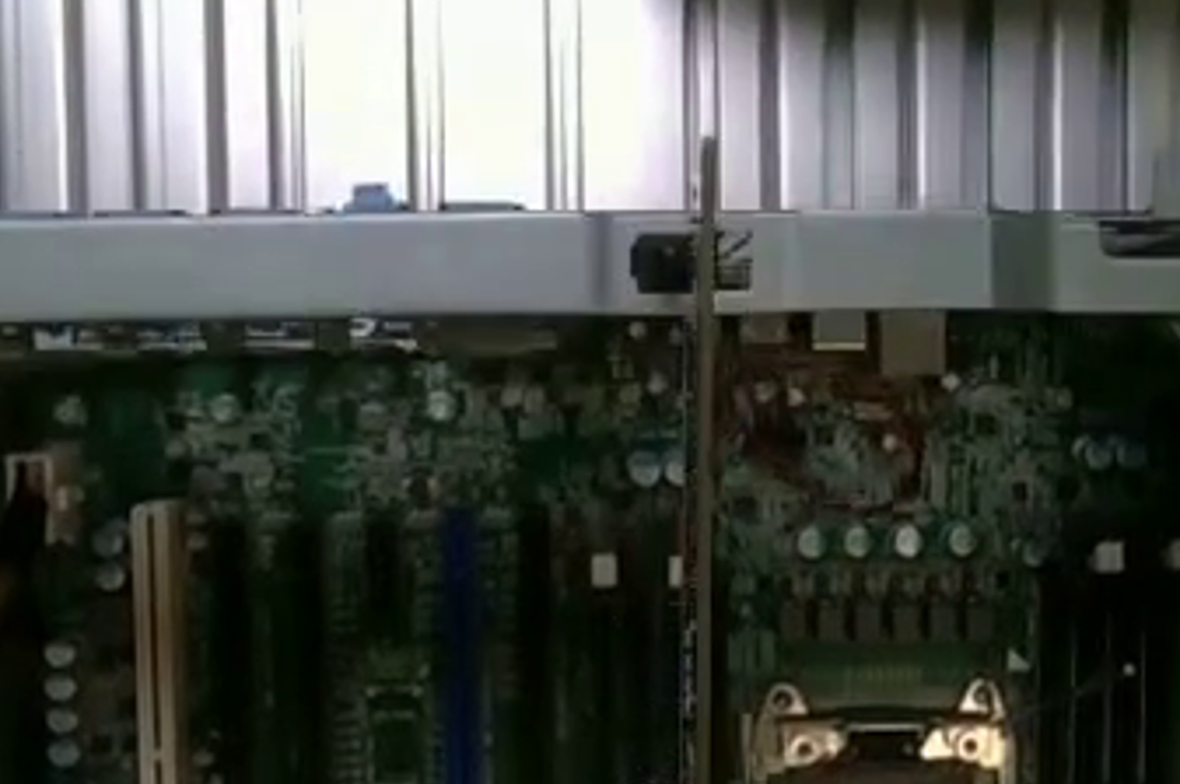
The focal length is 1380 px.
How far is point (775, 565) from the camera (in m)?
0.381
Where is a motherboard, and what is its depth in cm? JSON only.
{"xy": [362, 582], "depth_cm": 37.8}
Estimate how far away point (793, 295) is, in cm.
22.7
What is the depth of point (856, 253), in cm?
22.7
